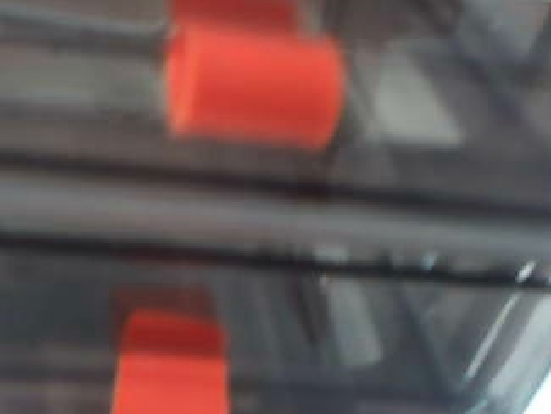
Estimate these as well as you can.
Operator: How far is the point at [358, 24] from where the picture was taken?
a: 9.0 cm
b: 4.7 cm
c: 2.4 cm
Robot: a
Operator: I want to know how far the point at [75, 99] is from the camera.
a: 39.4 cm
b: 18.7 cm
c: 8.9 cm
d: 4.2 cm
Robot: c
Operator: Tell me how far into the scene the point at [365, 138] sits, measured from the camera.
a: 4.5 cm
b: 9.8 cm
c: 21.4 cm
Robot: b
